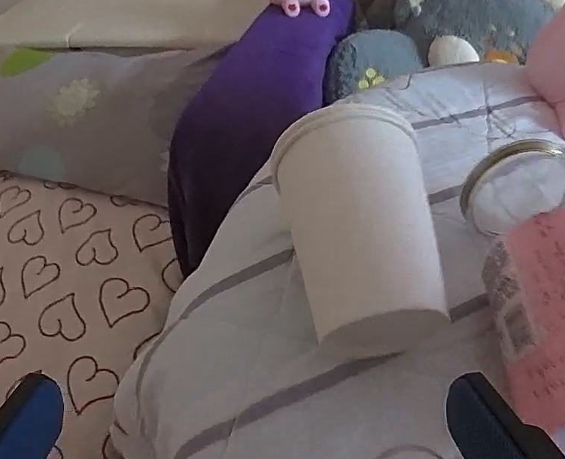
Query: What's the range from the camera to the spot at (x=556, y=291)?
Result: The spot at (x=556, y=291) sits about 154 mm away.
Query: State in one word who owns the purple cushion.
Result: Unknown
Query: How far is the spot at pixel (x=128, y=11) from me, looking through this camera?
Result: About 1108 mm from the camera.
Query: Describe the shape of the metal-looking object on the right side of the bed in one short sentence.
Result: It is round, like a ring or a shallow disc.
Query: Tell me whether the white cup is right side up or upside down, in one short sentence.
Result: The white cup looks right side up, with its rolled rim at the top.
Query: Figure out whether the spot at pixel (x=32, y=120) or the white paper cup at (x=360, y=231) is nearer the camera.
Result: The closer one is the white paper cup at (x=360, y=231).
